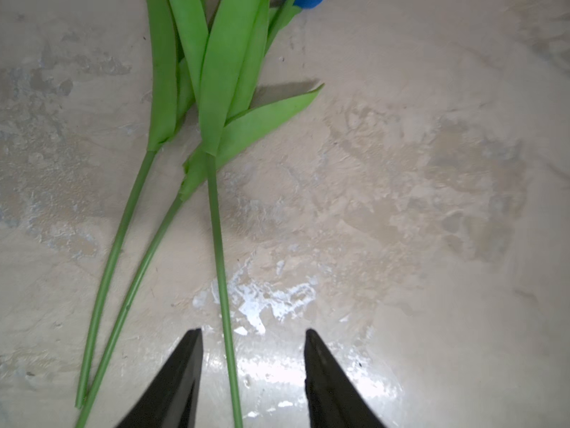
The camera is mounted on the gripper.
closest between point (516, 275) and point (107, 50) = Point (107, 50).
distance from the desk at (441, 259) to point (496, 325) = 59 mm.
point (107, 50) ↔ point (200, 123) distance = 80 mm.
